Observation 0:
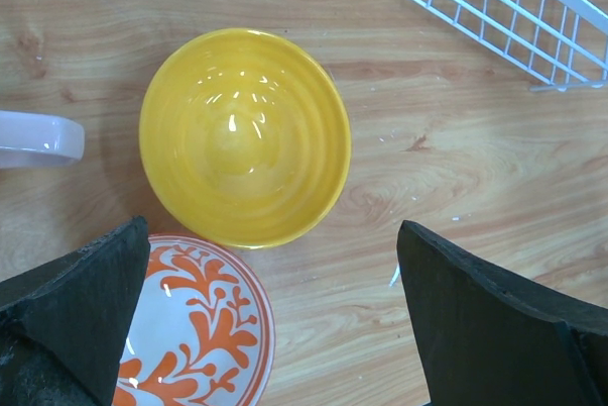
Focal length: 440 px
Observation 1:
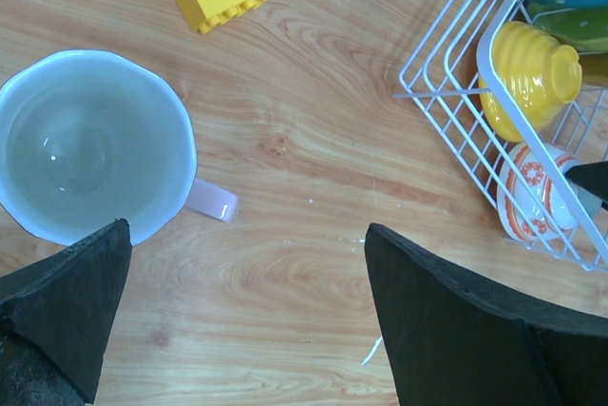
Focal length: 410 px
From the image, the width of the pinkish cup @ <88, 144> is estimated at 8.1 cm.
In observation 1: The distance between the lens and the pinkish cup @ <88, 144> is 26.2 cm.
